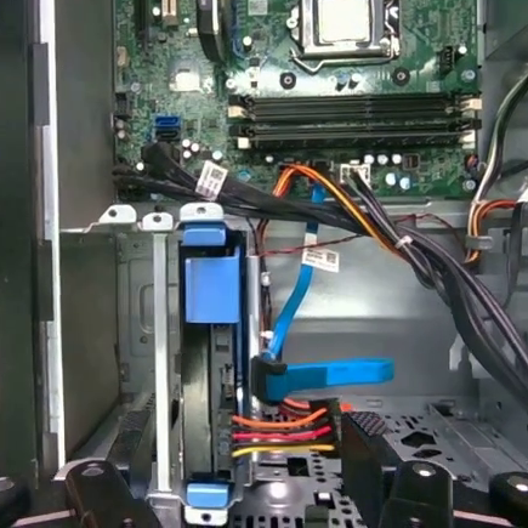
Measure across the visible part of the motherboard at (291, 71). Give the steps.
Actual span ≈ 24.5 cm
Edge pixels: (117, 71), (478, 71)
Span in pixels = 478 - 117 = 361 px
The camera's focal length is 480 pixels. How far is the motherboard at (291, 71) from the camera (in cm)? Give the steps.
Depth = focal length · actual span / span in pixels = 480 · 24.5 / 361 = 32.6 cm
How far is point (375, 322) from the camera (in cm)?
34.5
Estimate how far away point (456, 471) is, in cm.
25.5
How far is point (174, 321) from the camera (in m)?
0.20
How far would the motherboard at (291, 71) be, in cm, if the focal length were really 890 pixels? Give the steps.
Depth = focal length · actual span / span in pixels = 890 · 24.5 / 361 = 60.4 cm
